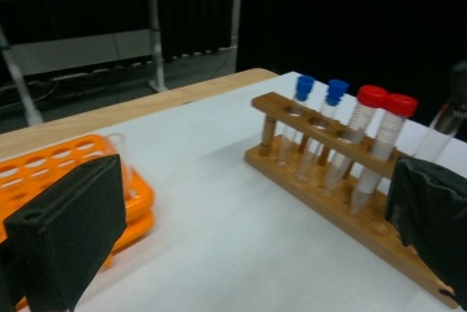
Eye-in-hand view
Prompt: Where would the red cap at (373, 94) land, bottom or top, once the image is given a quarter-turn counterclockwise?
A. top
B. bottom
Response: A.

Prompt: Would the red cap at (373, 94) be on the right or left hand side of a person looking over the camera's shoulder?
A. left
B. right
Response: B.

